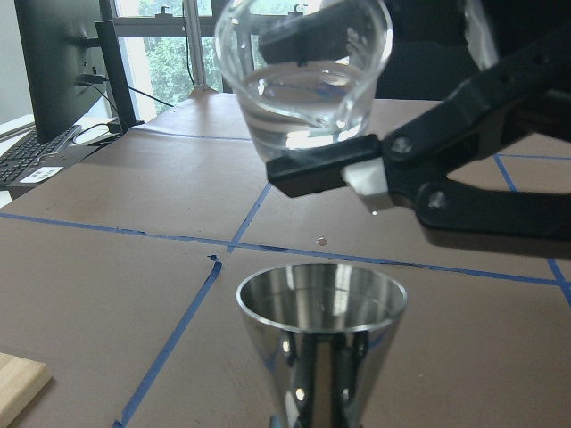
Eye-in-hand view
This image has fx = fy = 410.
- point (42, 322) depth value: 0.438 meters.
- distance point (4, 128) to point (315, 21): 1.532 meters.
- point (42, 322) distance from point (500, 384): 0.452 meters.
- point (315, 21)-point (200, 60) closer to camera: Point (315, 21).
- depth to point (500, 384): 0.359 meters.
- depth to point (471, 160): 0.133 meters.
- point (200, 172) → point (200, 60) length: 0.599 meters.
